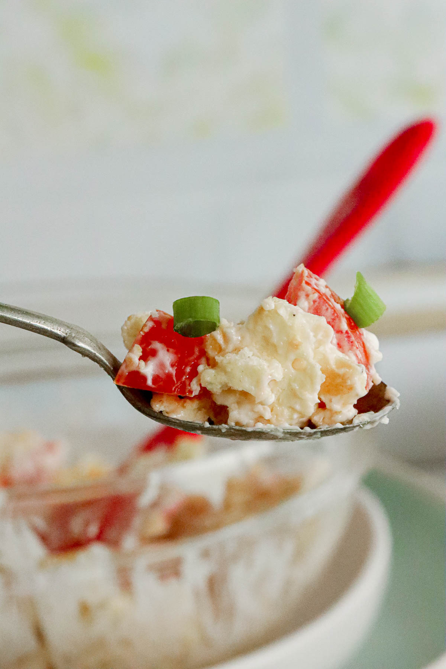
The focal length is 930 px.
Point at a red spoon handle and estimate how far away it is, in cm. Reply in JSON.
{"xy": [366, 198], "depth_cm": 27.2}
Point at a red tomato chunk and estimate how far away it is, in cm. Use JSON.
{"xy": [332, 312], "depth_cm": 22.3}
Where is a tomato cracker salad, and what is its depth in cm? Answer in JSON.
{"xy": [259, 356], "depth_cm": 21.5}
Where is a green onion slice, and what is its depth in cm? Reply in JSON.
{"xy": [364, 304], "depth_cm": 22.0}
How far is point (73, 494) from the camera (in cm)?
28.6
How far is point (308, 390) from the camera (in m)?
0.21
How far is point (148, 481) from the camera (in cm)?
29.1
